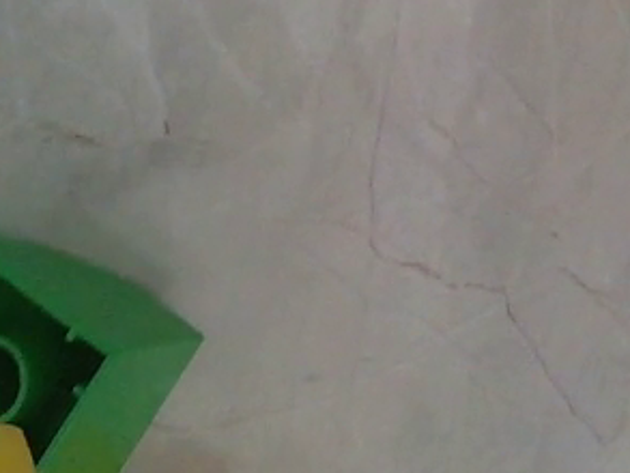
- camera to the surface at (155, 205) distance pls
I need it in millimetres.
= 152
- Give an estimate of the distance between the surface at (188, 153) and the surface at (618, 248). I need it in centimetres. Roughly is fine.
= 10
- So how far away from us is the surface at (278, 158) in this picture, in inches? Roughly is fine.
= 6
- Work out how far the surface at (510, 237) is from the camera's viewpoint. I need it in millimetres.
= 181
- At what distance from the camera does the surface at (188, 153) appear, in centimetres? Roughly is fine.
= 15
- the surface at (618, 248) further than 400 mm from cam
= No
